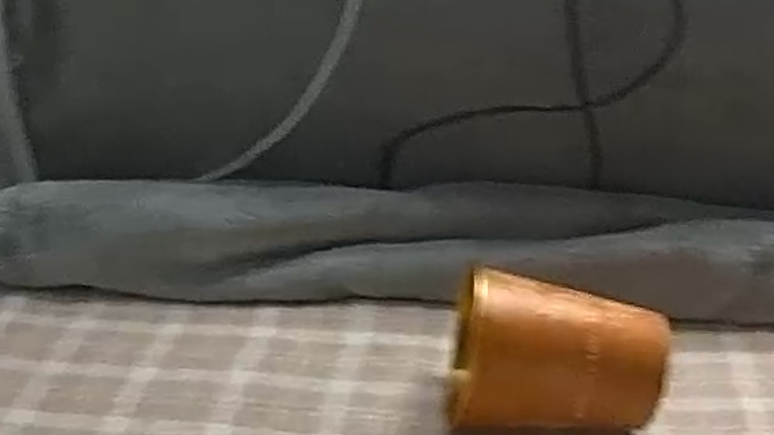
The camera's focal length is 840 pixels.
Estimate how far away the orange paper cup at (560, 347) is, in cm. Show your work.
Actual size ≈ 5.6 cm
Edge pixels: (551, 427), (568, 289)
Size in pixels = √((568 - 551)² + (427 - 289)²) = 139 px
Depth = focal length × actual size / size in pixels = 840 × 5.6 / 139 = 33.8 cm
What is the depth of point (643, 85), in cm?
42.8
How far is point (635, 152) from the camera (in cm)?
44.8
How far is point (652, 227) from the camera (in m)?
0.448
